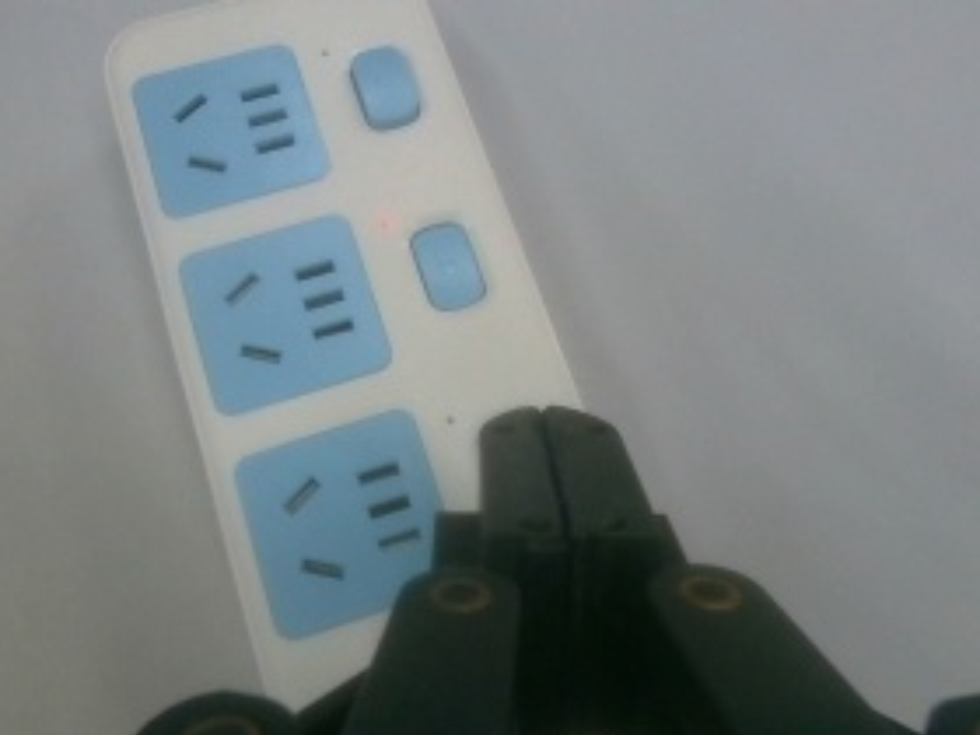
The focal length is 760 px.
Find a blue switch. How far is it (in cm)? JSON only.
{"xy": [386, 82], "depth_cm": 15.9}
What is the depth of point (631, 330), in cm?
18.2
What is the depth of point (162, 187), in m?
0.15
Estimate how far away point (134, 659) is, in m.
0.16
